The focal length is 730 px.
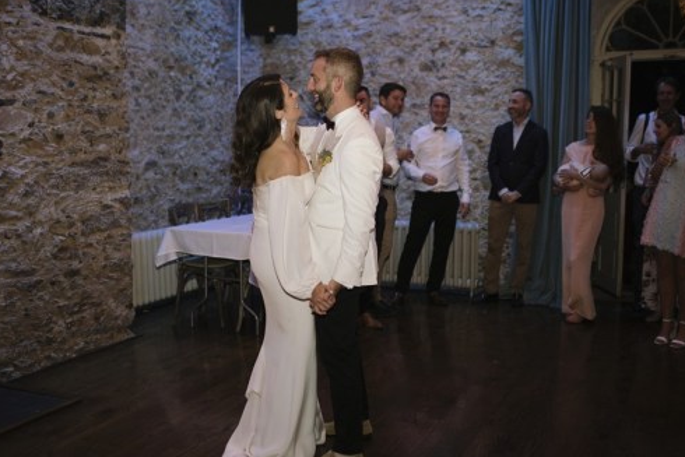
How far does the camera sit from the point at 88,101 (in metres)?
4.79

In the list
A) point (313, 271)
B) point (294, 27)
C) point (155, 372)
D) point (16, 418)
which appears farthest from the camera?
point (294, 27)

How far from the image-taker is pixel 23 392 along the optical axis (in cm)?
408

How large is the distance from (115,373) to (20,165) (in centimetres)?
139

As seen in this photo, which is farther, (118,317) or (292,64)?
(292,64)

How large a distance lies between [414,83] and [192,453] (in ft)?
15.7

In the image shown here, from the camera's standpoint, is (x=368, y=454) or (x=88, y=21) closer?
(x=368, y=454)

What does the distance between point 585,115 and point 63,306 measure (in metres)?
4.52

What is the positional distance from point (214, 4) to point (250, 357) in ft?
13.0

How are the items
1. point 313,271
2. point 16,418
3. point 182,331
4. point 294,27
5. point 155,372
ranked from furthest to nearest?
1. point 294,27
2. point 182,331
3. point 155,372
4. point 16,418
5. point 313,271

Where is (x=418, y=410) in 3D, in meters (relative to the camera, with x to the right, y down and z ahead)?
(0.40, 0.96, 3.85)

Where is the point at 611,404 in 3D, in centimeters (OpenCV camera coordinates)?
(146, 96, 398)

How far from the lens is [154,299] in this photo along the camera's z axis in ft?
20.3

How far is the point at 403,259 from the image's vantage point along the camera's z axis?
6.36 m

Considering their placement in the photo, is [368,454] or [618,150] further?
[618,150]

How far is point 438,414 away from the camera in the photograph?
3.80 meters

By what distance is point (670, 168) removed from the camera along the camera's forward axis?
5.09m

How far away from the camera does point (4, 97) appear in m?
4.20

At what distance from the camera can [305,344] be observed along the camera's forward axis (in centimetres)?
301

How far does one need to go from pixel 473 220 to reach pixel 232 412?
12.8 ft

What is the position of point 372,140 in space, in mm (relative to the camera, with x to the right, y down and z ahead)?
(117, -346, 2874)

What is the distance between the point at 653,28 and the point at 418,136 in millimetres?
2408

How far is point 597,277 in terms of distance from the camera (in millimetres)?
6995
